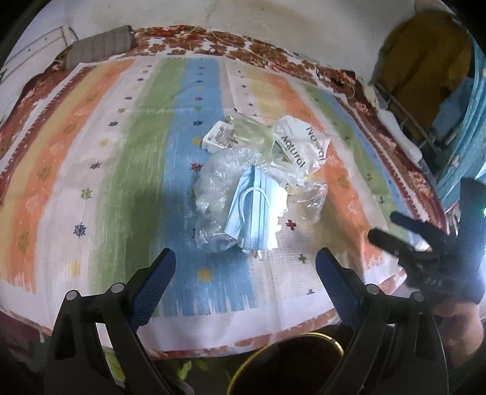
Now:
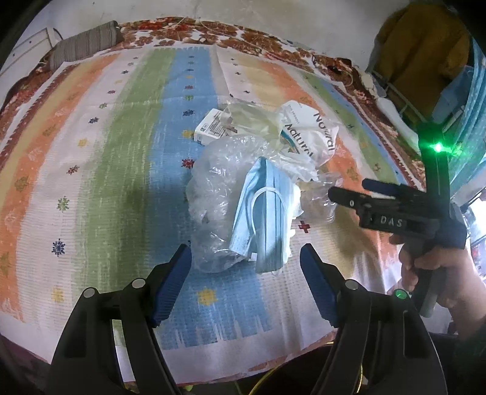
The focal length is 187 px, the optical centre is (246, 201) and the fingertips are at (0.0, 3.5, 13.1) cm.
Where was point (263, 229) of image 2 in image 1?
[249, 220]
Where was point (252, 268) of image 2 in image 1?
[243, 253]
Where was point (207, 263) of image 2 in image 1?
[207, 244]
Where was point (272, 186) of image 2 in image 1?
[259, 187]
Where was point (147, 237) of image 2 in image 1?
[159, 224]
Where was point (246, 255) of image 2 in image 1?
[237, 239]
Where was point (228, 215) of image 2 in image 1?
[226, 208]
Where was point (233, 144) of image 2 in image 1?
[232, 154]
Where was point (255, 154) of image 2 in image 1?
[249, 162]
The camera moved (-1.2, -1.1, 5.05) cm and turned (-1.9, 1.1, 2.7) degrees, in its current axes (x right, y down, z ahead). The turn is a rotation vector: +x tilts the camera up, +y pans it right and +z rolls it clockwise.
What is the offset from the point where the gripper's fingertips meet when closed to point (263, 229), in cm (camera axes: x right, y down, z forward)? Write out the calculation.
Same point in image 1: (249, 220)
Lens distortion: small
With the camera's turn undone = (249, 220) rotated by (1.9, -1.1, -2.7) degrees = (246, 214)
Shift in x = 246 - 263 = -17 px
Pixels from centre = 246 - 246 = 0 px
Depth = (focal length * move right - pixels from centre * move ahead) / shift = (187 * (-1.2) - 0 * 5.05) / (-17) = (-224.4 - 0) / (-17) = -224.4 / (-17) = 13.2 cm
Right of the camera = (x - centre x) * depth / focal length = (263 - 246) * 13.2 / 187 = 1.2 cm
Down from the camera = (y - centre y) * depth / focal length = (229 - 201) * 13.2 / 187 = 2.0 cm
Offset = (right, down, depth) - fingertips = (1.2, 2.0, 13.2) - (0.0, 3.5, 13.1) = (1.2, -1.5, 0.1) cm
Is that point where the fingertips would close? maybe
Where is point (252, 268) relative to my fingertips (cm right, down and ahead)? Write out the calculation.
Same point in image 1: (243, 253)
Lens distortion: too large to triangulate
Depth by eye ≈ 20.1 cm
Right of the camera ≈ 0.7 cm
Down from the camera ≈ 7.5 cm
Offset = (right, down, depth) - fingertips = (0.7, 7.5, 20.1) - (0.0, 3.5, 13.1) = (0.7, 4.0, 7.0) cm
Is that point where the fingertips would close? no
